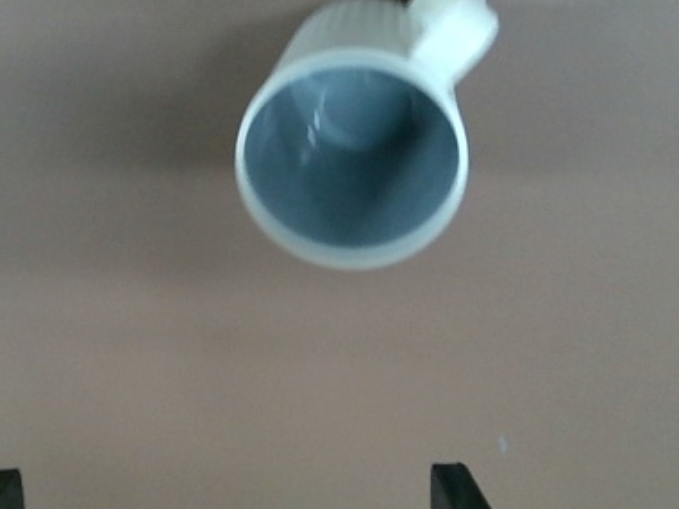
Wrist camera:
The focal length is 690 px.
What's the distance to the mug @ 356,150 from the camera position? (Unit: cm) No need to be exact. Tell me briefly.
The distance from the camera to the mug @ 356,150 is 34 cm.
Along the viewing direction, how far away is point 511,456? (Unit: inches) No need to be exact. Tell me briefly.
The range from the camera to point 511,456 is 18 in.
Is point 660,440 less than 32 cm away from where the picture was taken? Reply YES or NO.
NO
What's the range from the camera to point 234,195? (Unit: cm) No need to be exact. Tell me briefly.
From where the picture was taken, point 234,195 is about 37 cm away.
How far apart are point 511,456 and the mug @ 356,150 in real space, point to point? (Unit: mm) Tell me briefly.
Between point 511,456 and the mug @ 356,150, the distance is 233 mm.
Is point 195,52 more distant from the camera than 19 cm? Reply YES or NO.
YES
